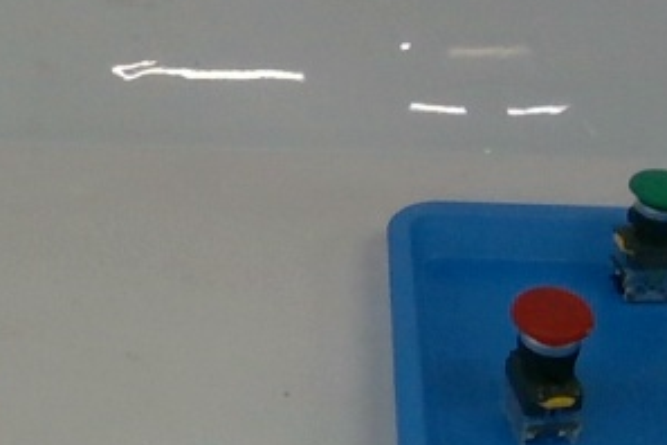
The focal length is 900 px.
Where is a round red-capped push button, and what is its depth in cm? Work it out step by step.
Pixel: (553, 318)
Endpoints: (518, 299), (588, 334)
Size in pixels = sqrt((588 - 518)^2 + (334 - 299)^2) = 78 px
True size ≈ 3.6 cm
Depth = focal length * true size / size in pixels = 900 * 3.6 / 78 = 41.5 cm
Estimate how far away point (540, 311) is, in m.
0.430
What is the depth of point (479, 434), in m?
0.459
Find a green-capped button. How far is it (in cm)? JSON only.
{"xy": [663, 189], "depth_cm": 52.2}
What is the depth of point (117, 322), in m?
0.552
